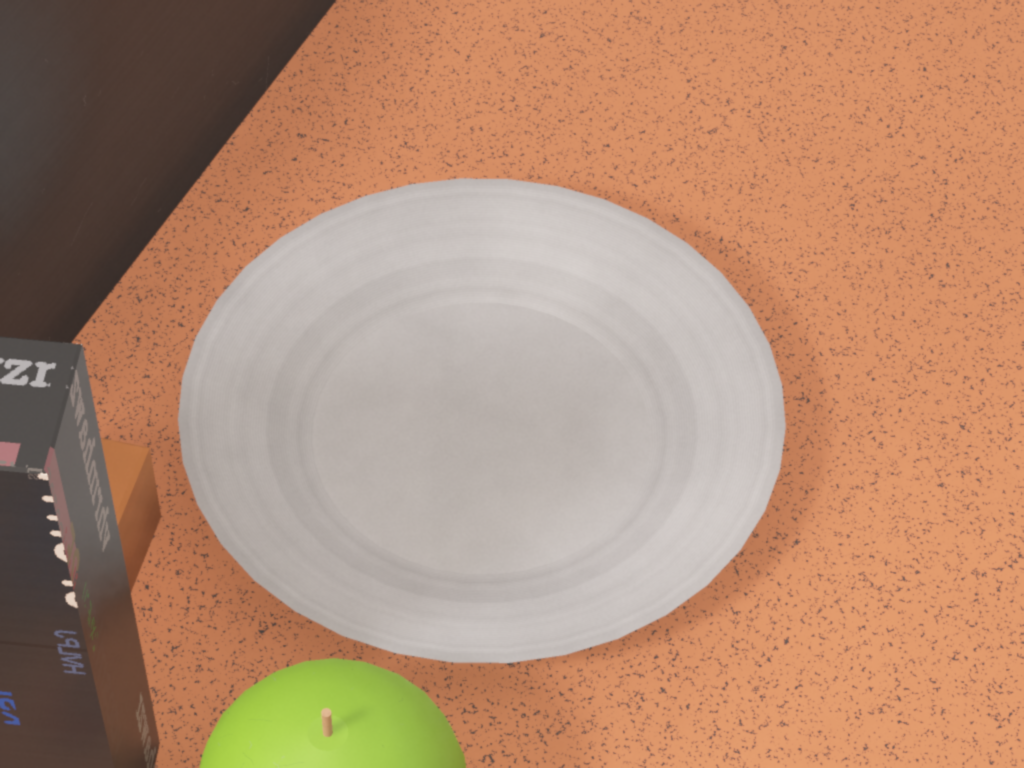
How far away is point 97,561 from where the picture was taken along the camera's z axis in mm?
573

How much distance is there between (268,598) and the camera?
27.96 inches

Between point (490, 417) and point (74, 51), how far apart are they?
16.8 cm

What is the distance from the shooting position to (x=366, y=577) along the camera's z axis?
703 mm

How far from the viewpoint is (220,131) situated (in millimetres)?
814

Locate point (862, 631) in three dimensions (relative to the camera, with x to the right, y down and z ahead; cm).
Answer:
(10.3, 7.3, 70.7)

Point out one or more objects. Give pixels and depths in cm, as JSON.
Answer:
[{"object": "plate", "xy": [481, 420], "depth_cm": 74.7}]

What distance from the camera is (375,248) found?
77.6cm

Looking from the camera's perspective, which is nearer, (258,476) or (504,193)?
(258,476)

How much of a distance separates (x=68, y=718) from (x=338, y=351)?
195 mm

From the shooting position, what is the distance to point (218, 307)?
752 millimetres

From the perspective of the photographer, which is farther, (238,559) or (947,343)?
(947,343)

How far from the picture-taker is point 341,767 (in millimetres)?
603

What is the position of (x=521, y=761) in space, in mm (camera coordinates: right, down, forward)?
(3, 106, 679)

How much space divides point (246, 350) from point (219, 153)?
0.326ft

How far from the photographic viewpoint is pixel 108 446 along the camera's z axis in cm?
69.6

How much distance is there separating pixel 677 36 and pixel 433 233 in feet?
0.449

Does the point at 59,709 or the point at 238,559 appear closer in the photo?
the point at 59,709
